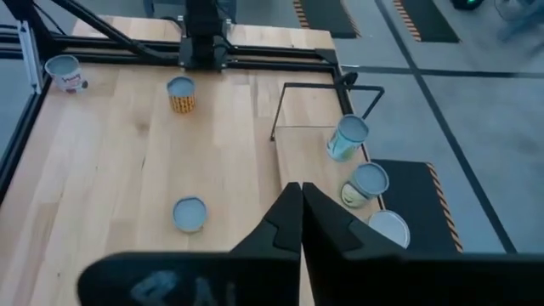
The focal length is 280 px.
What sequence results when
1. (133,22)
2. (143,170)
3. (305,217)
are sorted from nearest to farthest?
(305,217), (143,170), (133,22)

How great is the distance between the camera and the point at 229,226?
0.539 metres

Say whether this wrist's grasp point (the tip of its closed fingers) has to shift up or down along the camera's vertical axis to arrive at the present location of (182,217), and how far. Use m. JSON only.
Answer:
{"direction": "down", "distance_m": 0.104}

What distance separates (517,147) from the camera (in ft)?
6.566

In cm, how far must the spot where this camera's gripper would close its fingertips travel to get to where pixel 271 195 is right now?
48.2

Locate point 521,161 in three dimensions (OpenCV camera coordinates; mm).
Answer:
(1777, 77, 1934)

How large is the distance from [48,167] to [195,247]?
1.119ft

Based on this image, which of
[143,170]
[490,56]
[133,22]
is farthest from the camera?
[490,56]

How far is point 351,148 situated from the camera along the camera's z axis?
0.558 m

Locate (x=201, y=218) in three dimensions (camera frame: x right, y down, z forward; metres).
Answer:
(-0.131, 0.124, 0.512)

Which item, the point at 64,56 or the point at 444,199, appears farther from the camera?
the point at 444,199

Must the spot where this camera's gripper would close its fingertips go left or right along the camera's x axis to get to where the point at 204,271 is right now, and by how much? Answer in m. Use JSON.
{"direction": "left", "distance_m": 0.019}

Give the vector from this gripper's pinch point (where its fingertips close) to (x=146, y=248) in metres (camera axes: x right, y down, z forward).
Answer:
(-0.236, 0.158, 0.386)

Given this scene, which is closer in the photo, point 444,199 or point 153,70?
point 153,70

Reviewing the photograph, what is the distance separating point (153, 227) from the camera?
1.693 ft

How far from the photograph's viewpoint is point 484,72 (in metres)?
2.422

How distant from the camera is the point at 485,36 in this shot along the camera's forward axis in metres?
2.748

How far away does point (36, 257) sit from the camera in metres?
0.463

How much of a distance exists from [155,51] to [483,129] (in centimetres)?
231.8

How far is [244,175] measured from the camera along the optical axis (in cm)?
60.0

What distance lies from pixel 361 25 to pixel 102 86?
243.9 cm

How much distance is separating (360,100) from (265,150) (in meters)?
1.556

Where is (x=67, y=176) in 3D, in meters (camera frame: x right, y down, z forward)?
(-0.404, 0.050, 0.541)

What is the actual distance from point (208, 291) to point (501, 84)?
314.6 centimetres

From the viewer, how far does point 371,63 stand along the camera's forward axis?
2.242 meters

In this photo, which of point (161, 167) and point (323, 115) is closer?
point (161, 167)

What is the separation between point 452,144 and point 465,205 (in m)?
0.461
